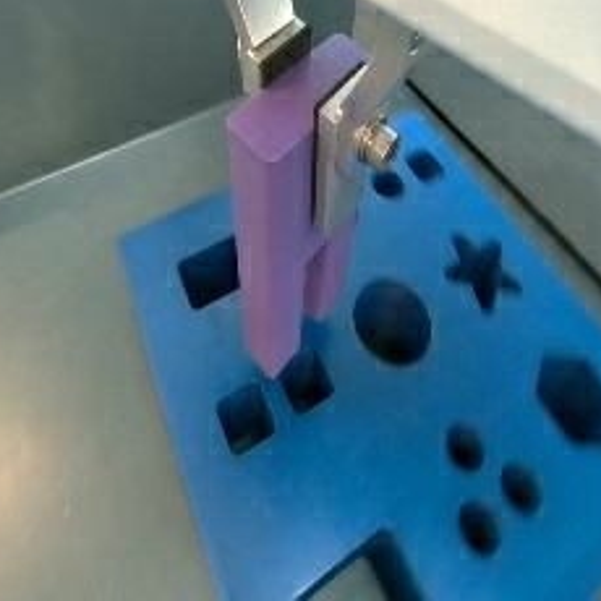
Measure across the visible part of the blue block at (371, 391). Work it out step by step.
Actual size ~ 23.5 cm
Endpoints: (177, 447), (599, 327)
Size in the image = sqrt((599 - 177)**2 + (447 - 327)**2) = 439 px
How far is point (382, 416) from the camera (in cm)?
19.9
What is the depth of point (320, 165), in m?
0.127
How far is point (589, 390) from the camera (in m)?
0.222
